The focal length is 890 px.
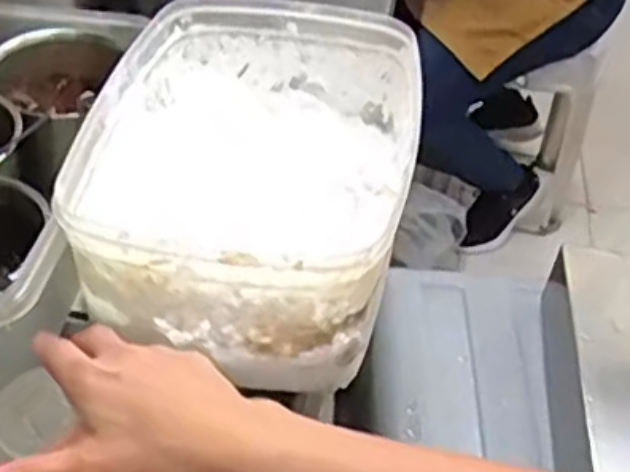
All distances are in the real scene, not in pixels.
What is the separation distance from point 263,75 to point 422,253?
3.466 ft

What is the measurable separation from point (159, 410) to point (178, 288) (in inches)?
4.26

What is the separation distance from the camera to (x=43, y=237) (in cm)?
52.2

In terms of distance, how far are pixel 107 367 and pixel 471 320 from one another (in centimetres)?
58.1

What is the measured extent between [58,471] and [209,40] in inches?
16.00

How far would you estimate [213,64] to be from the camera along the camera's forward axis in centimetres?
73.0

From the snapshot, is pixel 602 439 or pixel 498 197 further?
pixel 498 197

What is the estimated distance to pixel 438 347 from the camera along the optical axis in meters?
0.925

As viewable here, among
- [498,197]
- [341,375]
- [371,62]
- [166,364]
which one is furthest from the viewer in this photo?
[498,197]

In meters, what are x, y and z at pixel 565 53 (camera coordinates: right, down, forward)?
(0.472, -0.344, 1.680)

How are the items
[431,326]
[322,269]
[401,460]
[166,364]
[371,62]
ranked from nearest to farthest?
[401,460]
[166,364]
[322,269]
[371,62]
[431,326]

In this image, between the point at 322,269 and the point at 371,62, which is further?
the point at 371,62

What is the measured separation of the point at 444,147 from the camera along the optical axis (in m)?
1.757

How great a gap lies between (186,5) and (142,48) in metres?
0.067

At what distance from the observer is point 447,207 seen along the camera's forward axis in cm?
177.1

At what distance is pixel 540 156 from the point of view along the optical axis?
6.853 feet

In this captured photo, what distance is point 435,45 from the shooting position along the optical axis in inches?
60.71

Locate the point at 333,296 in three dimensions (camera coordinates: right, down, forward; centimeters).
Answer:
(1.1, 3.5, 51.0)

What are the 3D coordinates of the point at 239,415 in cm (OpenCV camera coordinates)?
(-3.5, 8.4, 41.5)

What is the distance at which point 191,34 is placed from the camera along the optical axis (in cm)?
71.4

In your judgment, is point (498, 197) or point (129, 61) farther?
point (498, 197)

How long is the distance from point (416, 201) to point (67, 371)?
1.325m

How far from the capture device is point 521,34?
1592 millimetres
